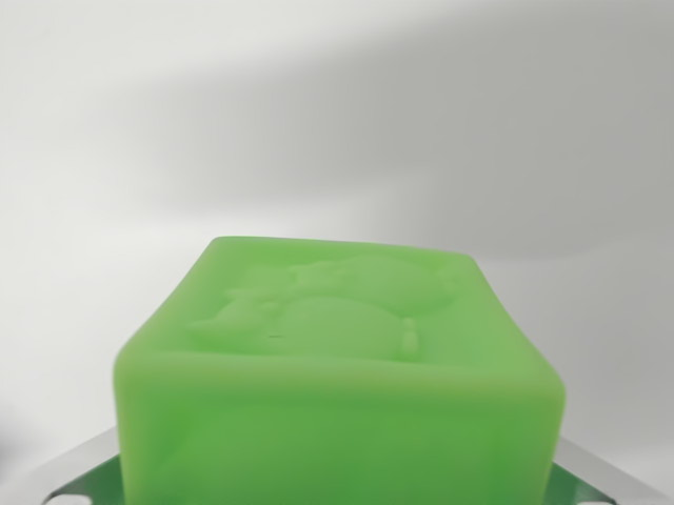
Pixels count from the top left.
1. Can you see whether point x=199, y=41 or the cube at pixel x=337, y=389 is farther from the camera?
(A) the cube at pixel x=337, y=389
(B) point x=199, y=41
(B)
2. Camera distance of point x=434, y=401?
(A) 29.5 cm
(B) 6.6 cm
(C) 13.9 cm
(B)
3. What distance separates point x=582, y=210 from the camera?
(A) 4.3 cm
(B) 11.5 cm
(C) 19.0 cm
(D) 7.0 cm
(C)
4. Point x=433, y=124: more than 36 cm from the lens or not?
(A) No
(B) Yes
(A)
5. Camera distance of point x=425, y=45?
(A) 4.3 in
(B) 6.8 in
(B)
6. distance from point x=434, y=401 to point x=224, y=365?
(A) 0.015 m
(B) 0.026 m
(B)
